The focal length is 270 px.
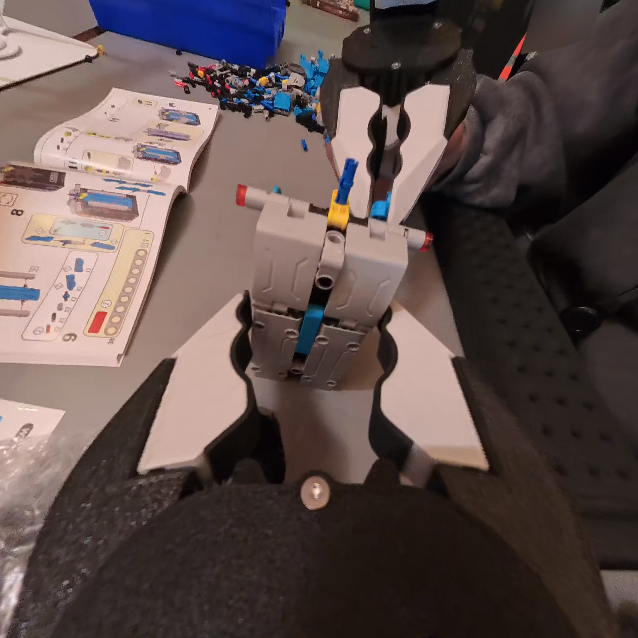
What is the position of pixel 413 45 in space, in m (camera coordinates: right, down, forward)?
(0.058, -0.169, 0.165)

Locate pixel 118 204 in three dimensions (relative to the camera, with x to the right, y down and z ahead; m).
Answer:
(-0.159, -0.091, 0.212)

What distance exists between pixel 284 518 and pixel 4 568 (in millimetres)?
108

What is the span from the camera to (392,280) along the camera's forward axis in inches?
4.02

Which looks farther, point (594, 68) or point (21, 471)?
point (594, 68)

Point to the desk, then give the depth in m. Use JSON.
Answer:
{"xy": [207, 283], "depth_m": 0.211}

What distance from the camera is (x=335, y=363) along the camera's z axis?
14.7 cm

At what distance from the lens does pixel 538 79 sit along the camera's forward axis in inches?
11.02

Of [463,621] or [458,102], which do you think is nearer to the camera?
[463,621]

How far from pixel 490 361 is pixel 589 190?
287mm

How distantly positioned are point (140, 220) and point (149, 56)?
1.341 ft

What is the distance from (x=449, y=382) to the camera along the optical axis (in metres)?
0.081

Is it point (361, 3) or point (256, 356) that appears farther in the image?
point (361, 3)

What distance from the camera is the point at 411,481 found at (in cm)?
6.9

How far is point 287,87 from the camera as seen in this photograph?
43.7 centimetres

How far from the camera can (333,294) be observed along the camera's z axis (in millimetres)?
109

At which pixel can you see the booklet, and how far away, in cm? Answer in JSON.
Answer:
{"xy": [103, 241], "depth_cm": 20.0}

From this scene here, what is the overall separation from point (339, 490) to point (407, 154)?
0.519 feet

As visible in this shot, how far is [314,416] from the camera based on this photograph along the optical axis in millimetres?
172
